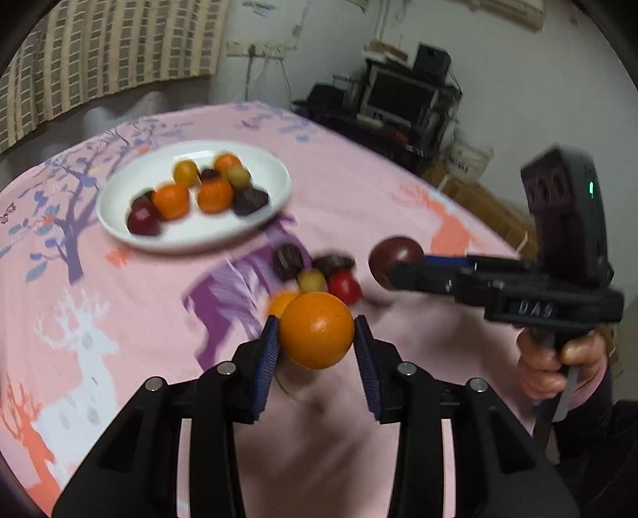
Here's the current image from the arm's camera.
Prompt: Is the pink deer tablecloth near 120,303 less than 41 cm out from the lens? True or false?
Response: True.

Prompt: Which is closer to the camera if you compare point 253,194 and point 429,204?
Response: Point 253,194.

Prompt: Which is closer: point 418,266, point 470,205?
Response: Point 418,266.

